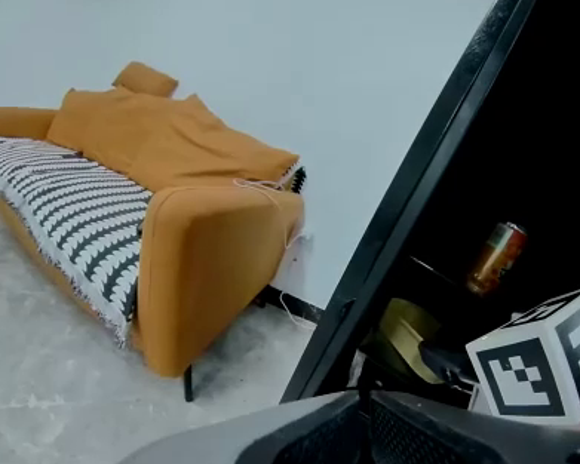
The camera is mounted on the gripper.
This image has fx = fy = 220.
1. Can you tell how far the orange upholstered sofa at (184, 248) is from the camera?
About 34.7 centimeters
2. What's nearer the camera in this picture, the spot at pixel (324, 335) or the spot at pixel (183, 120)?
The spot at pixel (324, 335)
3. How far is the spot at pixel (307, 326) from the orange upholstered sofa at (184, 248)?
About 79.2 centimeters
4. Which sits further from the lens, the spot at pixel (338, 181) or the spot at pixel (211, 226)?
The spot at pixel (338, 181)
5. How far apart are the spot at pixel (211, 226) and the spot at pixel (324, 335) in real space, point to point?
About 26.8 centimeters
6. how much behind the spot at pixel (344, 417) is the spot at pixel (307, 326)
About 91.4 centimeters
